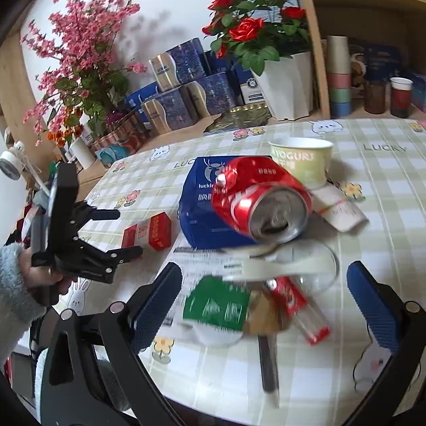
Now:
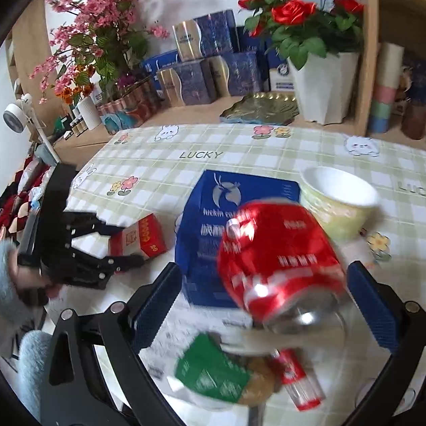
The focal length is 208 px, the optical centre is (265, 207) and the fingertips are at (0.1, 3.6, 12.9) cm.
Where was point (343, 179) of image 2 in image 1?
[305, 141]
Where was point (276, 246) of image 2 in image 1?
[250, 174]
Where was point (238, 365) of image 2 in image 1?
[238, 287]
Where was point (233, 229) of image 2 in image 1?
[221, 179]
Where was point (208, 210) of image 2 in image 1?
[203, 184]
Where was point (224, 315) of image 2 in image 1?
[225, 260]
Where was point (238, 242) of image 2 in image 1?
[225, 187]
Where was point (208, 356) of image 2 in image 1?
[211, 286]
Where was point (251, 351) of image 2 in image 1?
[249, 277]
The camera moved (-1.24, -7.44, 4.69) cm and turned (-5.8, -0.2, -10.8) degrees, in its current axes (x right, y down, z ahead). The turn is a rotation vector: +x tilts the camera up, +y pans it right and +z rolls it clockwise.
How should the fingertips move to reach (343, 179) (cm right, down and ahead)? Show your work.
In image 1: (305, 141)
Lens distortion: small
With the camera's turn undone = (305, 141) rotated by (5.8, 0.2, 10.8) degrees = (321, 126)
Shift in y = 126 - 179 = -53 px
Pixels from centre = 126 - 207 = -81 px
Depth = (focal length * move down - pixels from centre * move ahead) / shift = (208 * (-7.44) - (-81) * 4.69) / (-53) = (-1547.52 - (-379.89)) / (-53) = -1167.63 / (-53) = 22.0 cm
Right of the camera ≈ 8.8 cm
Down from the camera ≈ -3.1 cm
Offset = (right, down, depth) - fingertips = (8.8, -3.1, 22.0) - (0.1, 3.6, 12.9) = (8.7, -6.7, 9.1) cm
Is that point where the fingertips would close? no
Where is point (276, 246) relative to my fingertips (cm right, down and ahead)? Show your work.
In image 1: (250, 174)
Lens distortion: small
With the camera's turn undone = (250, 174) rotated by (5.8, 0.2, 10.8) degrees = (259, 150)
Shift in y = 150 - 246 = -96 px
Pixels from centre = 150 - 207 = -57 px
Depth = (focal length * move down - pixels from centre * move ahead) / shift = (208 * (-7.44) - (-57) * 4.69) / (-96) = (-1547.52 - (-267.33)) / (-96) = -1280.19 / (-96) = 13.3 cm
Right of the camera = (x - centre x) * depth / focal length = (276 - 265) * 13.3 / 208 = 0.7 cm
Down from the camera = (y - centre y) * depth / focal length = (246 - 207) * 13.3 / 208 = 2.5 cm
Offset = (right, down, depth) - fingertips = (0.7, 2.5, 13.3) - (0.1, 3.6, 12.9) = (0.6, -1.1, 0.4) cm
Is that point where the fingertips would close? maybe
